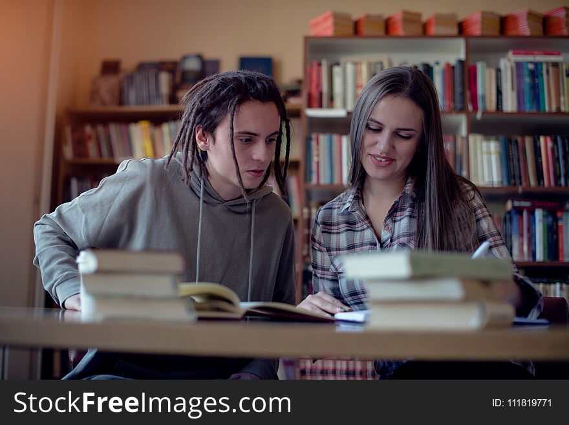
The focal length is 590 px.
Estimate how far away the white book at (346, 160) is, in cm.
278.9
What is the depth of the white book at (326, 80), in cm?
283.4
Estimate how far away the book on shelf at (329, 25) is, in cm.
286.5
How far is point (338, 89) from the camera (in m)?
2.828
